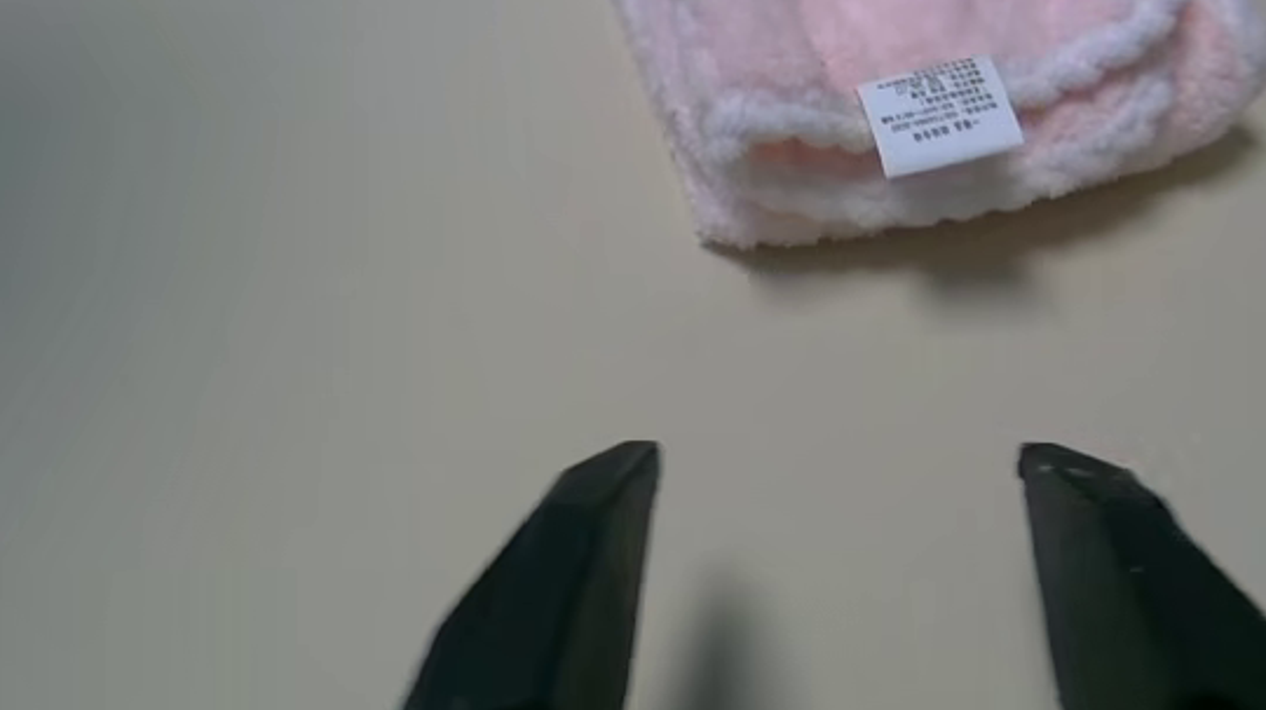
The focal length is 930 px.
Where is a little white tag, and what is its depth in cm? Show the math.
Location: (941, 115)
Edges: (874, 134), (1006, 98)
Apparent size = sqrt((1006 - 874)^2 + (134 - 98)^2) = 137 px
True size ≈ 2.7 cm
Distance = focal length * true size / apparent size = 930 * 2.7 / 137 = 18.3 cm
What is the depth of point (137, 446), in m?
0.169
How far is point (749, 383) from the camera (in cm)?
17.7
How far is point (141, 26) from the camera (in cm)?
24.5
